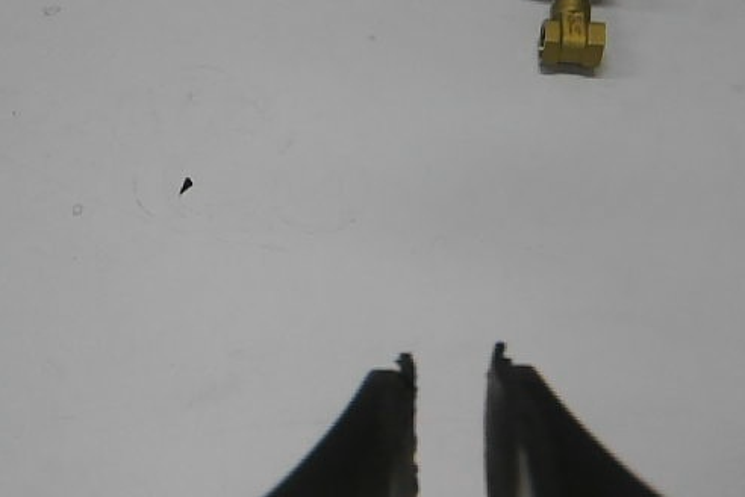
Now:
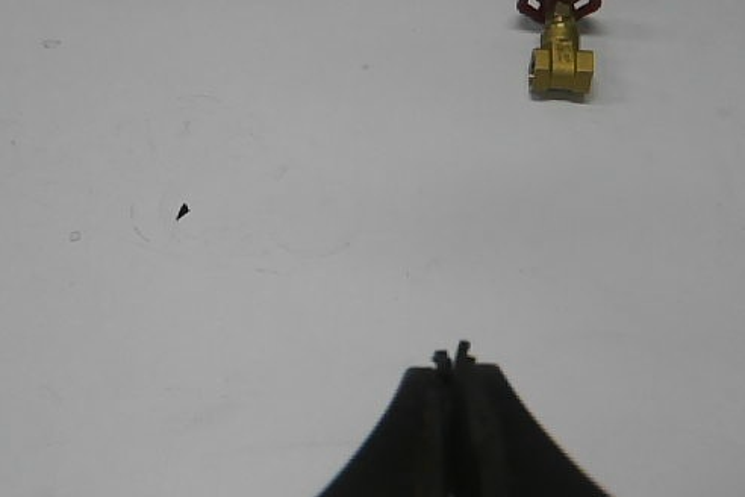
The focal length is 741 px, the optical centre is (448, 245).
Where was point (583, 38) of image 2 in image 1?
[595, 9]
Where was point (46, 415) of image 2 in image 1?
[51, 391]
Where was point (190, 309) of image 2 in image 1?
[193, 286]
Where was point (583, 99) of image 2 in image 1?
[593, 72]
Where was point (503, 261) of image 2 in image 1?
[509, 239]
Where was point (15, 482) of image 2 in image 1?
[21, 457]
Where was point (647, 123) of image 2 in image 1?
[658, 98]
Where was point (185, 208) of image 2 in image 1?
[188, 182]
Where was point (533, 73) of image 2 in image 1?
[543, 45]
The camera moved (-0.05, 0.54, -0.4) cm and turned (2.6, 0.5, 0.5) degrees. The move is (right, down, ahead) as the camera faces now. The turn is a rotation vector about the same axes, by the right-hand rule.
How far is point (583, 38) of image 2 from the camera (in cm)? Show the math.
Match in image 1: (595, 9)
Lens distortion: small
With the camera's turn undone = (595, 9) rotated by (-2.6, -0.5, -0.5) degrees = (584, 45)
Disparity in y = 45 - 38 = 7 px, too small to triangulate
Depth by eye ≈ 46.8 cm
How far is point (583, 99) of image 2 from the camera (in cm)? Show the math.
Match in image 1: (593, 72)
Lens distortion: small
With the camera's turn undone = (593, 72) rotated by (-2.6, -0.5, -0.5) degrees = (584, 106)
Disparity in y = 106 - 99 = 7 px, too small to triangulate
Depth by eye ≈ 44.0 cm
